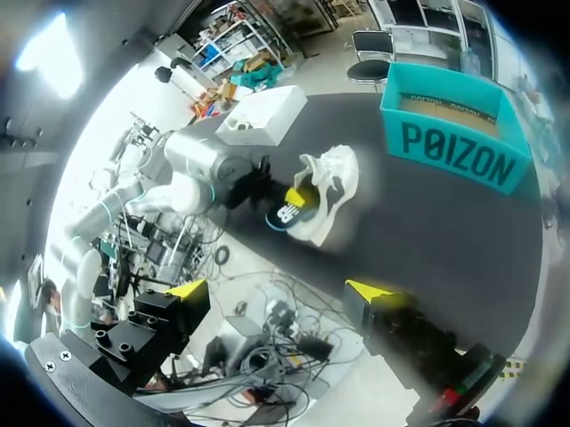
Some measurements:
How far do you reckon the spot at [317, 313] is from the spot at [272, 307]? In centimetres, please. 30.0 centimetres
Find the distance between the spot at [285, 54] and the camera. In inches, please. 105.9 inches
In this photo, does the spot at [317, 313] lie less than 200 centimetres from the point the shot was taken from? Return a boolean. true
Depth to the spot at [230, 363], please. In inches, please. 34.1 inches
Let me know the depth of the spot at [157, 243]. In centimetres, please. 175.0 centimetres
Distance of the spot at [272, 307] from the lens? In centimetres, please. 110.7 centimetres
